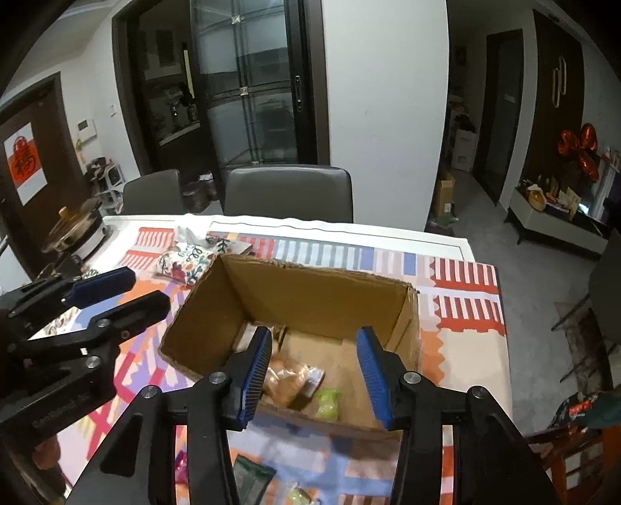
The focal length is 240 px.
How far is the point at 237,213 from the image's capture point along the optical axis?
67.5 centimetres

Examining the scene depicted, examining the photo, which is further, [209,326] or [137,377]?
[137,377]

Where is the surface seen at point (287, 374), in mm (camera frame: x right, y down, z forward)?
(-34, 136, 282)

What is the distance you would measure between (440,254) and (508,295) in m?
1.282

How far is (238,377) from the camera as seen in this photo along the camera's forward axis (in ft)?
0.272

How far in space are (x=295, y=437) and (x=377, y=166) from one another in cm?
126.9

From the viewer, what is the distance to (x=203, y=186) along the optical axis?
7.010 ft

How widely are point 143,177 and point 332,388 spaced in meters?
1.022

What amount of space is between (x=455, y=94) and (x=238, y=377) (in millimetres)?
4112

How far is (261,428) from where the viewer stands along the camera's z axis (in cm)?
26.3

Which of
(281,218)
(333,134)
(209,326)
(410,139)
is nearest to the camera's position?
(209,326)

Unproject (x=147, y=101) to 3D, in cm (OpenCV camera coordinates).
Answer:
(-135.5, -134.7, 123.1)

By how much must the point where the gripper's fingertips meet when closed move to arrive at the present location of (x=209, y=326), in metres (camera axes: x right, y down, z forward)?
(-0.133, 0.037, 0.146)

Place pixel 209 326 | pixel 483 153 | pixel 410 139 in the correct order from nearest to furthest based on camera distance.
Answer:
pixel 209 326 → pixel 410 139 → pixel 483 153

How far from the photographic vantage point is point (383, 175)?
3.990 ft

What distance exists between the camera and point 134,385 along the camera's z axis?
0.293m

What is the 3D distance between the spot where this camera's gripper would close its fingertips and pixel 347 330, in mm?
204

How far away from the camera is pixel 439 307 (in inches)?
15.14

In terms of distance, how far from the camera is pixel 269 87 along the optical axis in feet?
3.488

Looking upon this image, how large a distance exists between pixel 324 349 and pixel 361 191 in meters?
1.159

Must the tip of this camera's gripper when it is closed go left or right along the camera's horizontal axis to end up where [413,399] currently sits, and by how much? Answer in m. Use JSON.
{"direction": "right", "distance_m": 0.033}

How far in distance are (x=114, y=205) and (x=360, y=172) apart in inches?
79.00

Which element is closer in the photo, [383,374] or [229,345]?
[383,374]

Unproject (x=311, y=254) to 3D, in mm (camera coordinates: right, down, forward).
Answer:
(-6, -27, 493)

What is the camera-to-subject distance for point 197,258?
1.400ft

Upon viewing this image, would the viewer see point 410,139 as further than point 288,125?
No

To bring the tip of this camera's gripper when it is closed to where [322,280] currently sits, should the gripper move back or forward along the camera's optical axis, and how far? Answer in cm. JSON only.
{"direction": "forward", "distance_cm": 13.3}
